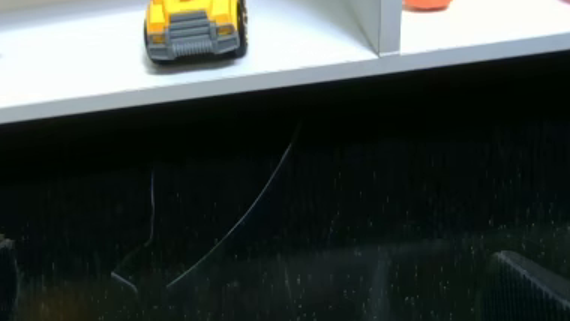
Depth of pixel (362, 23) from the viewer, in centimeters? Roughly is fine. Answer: Somewhere near 32 centimeters.
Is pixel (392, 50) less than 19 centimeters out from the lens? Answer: nope
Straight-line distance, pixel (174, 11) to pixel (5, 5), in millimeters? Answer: Close to 270 millimeters.
